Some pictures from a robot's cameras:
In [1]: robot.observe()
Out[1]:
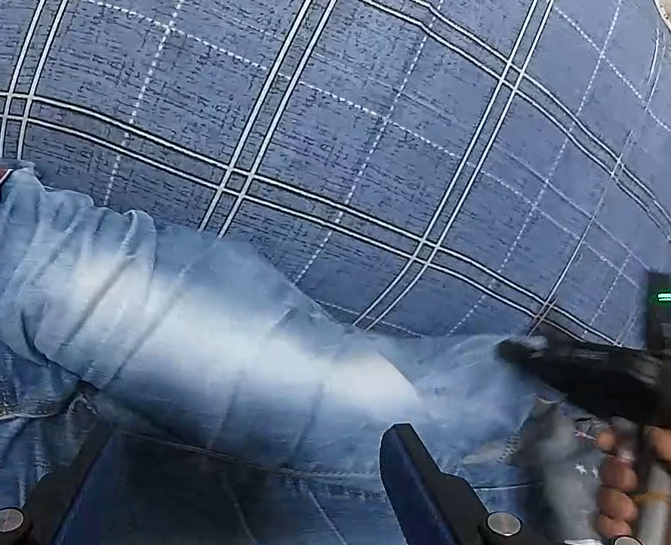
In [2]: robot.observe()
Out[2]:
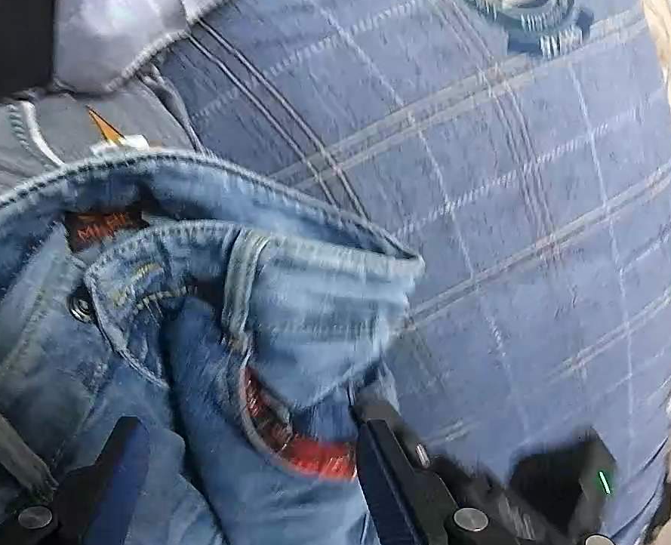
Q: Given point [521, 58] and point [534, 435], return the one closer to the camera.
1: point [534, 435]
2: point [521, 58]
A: 2: point [521, 58]
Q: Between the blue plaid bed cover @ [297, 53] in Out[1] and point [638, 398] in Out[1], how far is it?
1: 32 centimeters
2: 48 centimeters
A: 1: 32 centimeters
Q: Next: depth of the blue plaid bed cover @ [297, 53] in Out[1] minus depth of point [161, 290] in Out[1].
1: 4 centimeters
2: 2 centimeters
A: 1: 4 centimeters
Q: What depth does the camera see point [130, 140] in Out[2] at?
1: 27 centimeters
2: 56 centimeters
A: 1: 27 centimeters
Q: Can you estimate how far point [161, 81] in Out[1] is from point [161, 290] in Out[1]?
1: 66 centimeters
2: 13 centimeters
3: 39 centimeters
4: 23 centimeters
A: 2: 13 centimeters
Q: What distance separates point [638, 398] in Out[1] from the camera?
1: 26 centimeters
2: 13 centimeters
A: 1: 26 centimeters
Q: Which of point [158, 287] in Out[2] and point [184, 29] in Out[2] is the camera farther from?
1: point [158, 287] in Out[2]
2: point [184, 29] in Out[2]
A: 2: point [184, 29] in Out[2]
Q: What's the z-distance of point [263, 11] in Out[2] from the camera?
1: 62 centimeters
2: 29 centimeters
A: 2: 29 centimeters
